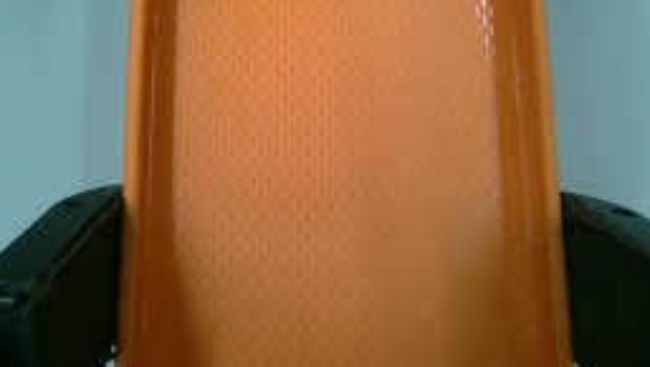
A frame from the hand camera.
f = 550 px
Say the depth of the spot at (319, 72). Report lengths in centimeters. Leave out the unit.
9.5
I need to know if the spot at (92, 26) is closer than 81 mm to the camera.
no
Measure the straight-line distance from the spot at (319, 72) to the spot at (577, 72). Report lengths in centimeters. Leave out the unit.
13.1
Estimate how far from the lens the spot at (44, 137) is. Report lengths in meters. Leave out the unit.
0.166
